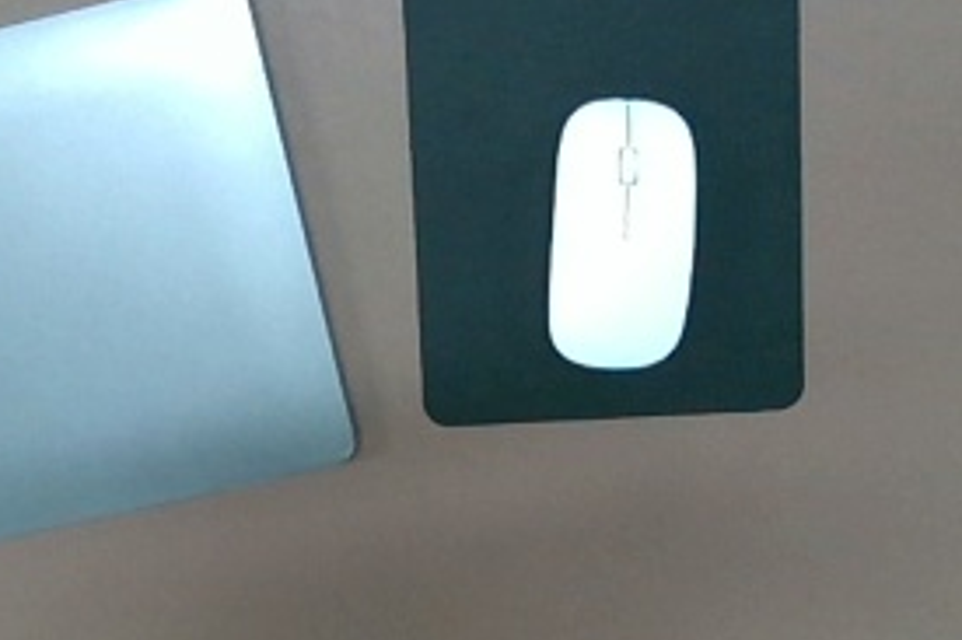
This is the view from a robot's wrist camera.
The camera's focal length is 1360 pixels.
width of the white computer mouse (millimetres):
58
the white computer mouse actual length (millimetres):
114
